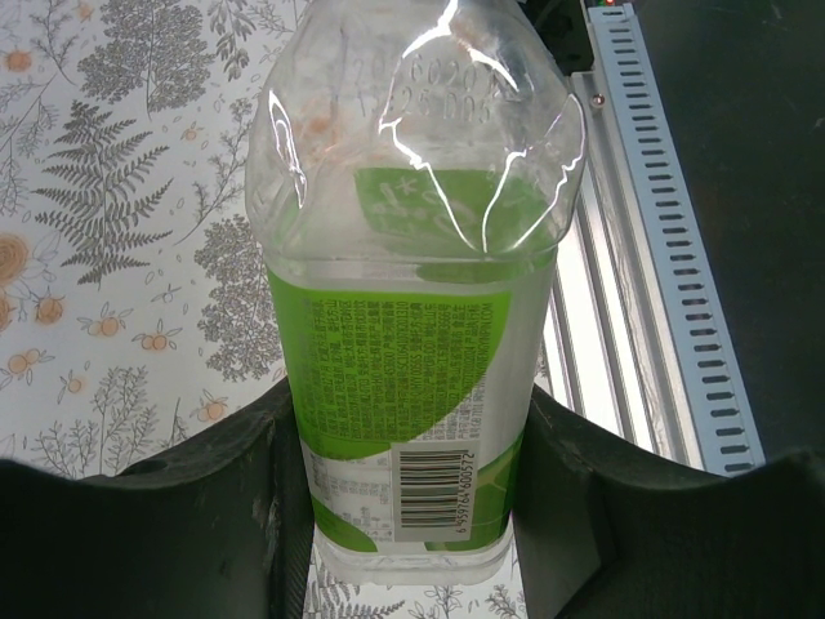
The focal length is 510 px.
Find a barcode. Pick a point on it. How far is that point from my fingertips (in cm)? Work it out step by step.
Where the fingertips would meet: pixel (411, 374), depth: about 14.9 cm
Barcode: pixel (433, 480), depth: about 10.1 cm
Ahead = object depth - fingertip depth = 10.1 - 14.9 = -4.8 cm
Right of the fingertips: about 0.4 cm
Down from the fingertips: about 1.5 cm
Distance = sqrt(ahead^2 + right^2 + down^2) = sqrt((-4.8)^2 + 0.4^2 + 1.5^2) = 5.0 cm
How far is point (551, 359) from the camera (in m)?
0.336
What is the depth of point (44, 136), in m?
0.382
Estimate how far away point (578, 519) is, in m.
0.073
